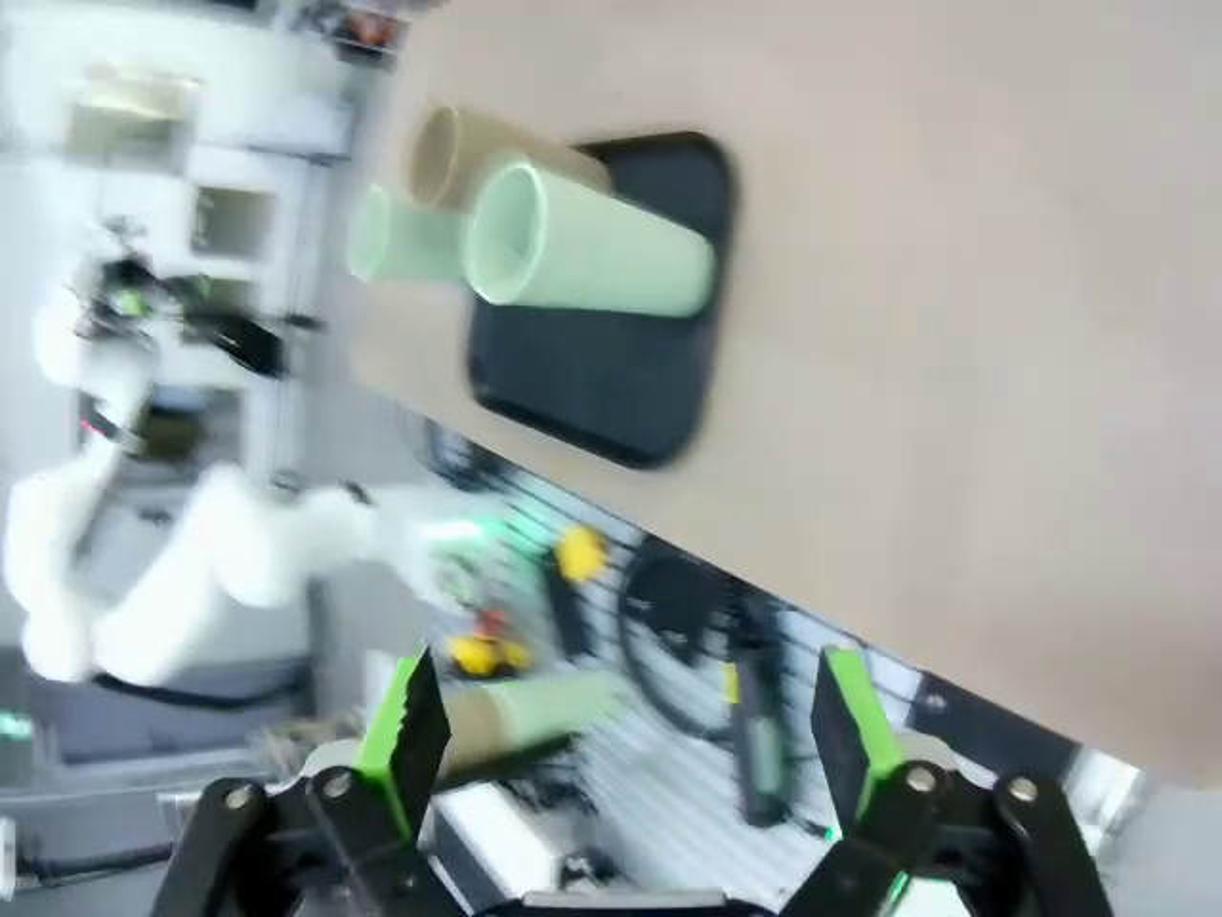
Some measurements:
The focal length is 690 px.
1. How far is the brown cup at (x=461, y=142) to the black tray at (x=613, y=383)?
~23.1 cm
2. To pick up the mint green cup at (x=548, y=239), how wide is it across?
~7.6 cm
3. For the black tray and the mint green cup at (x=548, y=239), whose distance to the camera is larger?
the black tray
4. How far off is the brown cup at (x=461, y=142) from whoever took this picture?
~45.2 cm
